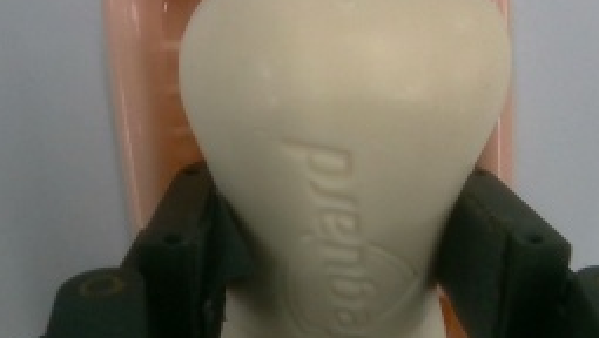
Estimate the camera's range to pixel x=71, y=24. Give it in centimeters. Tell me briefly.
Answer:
Its depth is about 12.7cm.
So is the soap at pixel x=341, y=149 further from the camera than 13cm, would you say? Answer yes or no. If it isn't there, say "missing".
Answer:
no
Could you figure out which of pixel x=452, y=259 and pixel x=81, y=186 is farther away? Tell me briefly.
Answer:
Pixel x=81, y=186, it's more distant.
